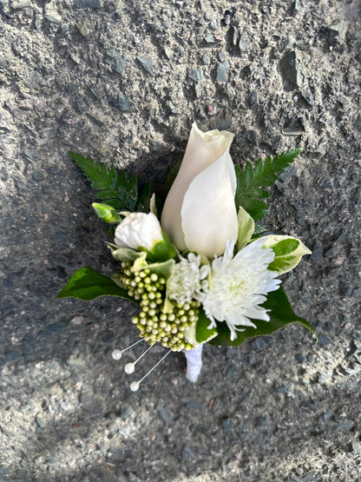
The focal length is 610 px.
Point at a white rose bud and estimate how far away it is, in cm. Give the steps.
Pixel: (203, 196)
Edge pixels: (196, 252), (212, 130)
Size in the image = sqrt((212 - 196)^2 + (252 - 130)^2) = 123 px
Physical size: about 4.6 cm
Depth = focal length * physical size / size in the image = 610 * 4.6 / 123 = 22.8 cm
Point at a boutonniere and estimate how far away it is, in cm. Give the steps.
Pixel: (193, 251)
Edge pixels: (193, 126), (196, 379)
Size in the image = sqrt((196 - 193)^2 + (379 - 126)^2) = 253 px
Physical size: about 9.6 cm
Depth = focal length * physical size / size in the image = 610 * 9.6 / 253 = 23.1 cm
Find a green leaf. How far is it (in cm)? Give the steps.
Pixel: (263, 327)
Edge pixels: (210, 343), (292, 309)
Size in the image = sqrt((292 - 210)^2 + (343 - 309)^2) = 89 px
Physical size: about 3.5 cm
Depth = focal length * physical size / size in the image = 610 * 3.5 / 89 = 24.0 cm
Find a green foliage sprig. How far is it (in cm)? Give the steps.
Pixel: (114, 186)
Edge pixels: (68, 153), (148, 208)
Size in the image = sqrt((148 - 68)^2 + (208 - 153)^2) = 97 px
Physical size: about 4.1 cm
Depth = focal length * physical size / size in the image = 610 * 4.1 / 97 = 25.8 cm
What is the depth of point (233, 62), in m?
0.26
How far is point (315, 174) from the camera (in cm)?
28.1
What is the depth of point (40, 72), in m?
0.25
